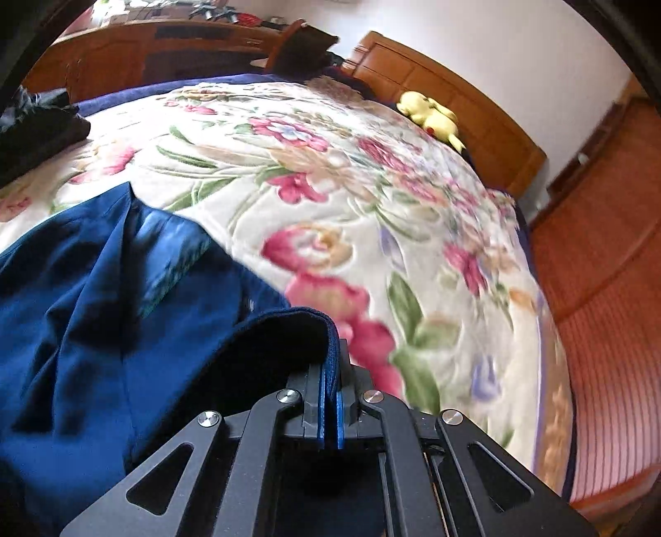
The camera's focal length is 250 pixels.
Seen from the camera, the surface at (380, 101) lies at a depth of 50.0 inches.
In this image, the depth of the surface at (448, 94) is roughly 44.0 inches.
The z-distance from the camera to the surface at (510, 102) is 38.4 inches.
The depth of the surface at (521, 165) is 45.4 inches.
From where the picture was taken, the surface at (500, 121) is about 42.4 inches away.
Measured from the camera, the surface at (470, 123) is 45.6 inches away.
